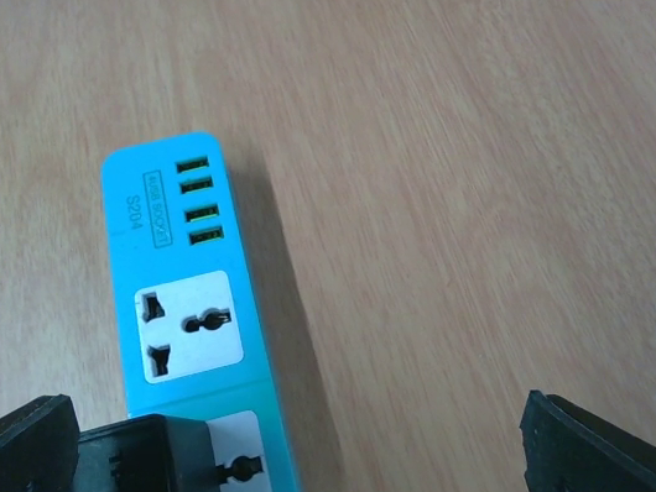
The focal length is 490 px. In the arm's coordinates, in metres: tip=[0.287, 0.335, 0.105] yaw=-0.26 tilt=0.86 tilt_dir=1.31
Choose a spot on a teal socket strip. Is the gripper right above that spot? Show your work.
Teal socket strip: at (181, 315)
Spot straight below the gripper: (298, 440)
Gap right in the picture ≈ -0.040 m
Gap up in the picture ≈ 0.039 m
Picture right, in the arm's axes = (cos(yaw), sin(yaw)) = (cos(-0.26), sin(-0.26)) = (0.966, -0.257)
Picture up, in the arm's axes = (-sin(yaw), cos(yaw)) = (0.257, 0.966)
Move = gap right × picture right + gap up × picture up = -0.040 × (0.966, -0.257) + 0.039 × (0.257, 0.966) = (-0.029, 0.048) m
Target = tip + move = (0.287, 0.335) + (-0.029, 0.048) = (0.258, 0.383) m
Length of the move = √((-0.029)² + 0.048²) = 0.056 m
Lined up (within 0.02 m)? 0.056 ≥ 0.02, so no
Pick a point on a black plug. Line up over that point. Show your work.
Black plug: at (138, 483)
Spot straight below the gripper: (298, 440)
Gap right in the picture ≈ -0.035 m
Gap up in the picture ≈ -0.012 m
Picture right, in the arm's axes = (cos(yaw), sin(yaw)) = (cos(-0.26), sin(-0.26)) = (0.966, -0.257)
Picture up, in the arm's axes = (-sin(yaw), cos(yaw)) = (0.257, 0.966)
Move = gap right × picture right + gap up × picture up = -0.035 × (0.966, -0.257) + (-0.012) × (0.257, 0.966) = (-0.037, -0.003) m
Target = tip + move = (0.287, 0.335) + (-0.037, -0.003) = (0.250, 0.332) m
Length of the move = √((-0.037)² + (-0.003)²) = 0.037 m
Lined up already (within 0.02 m)? 0.037 ≥ 0.02, so no
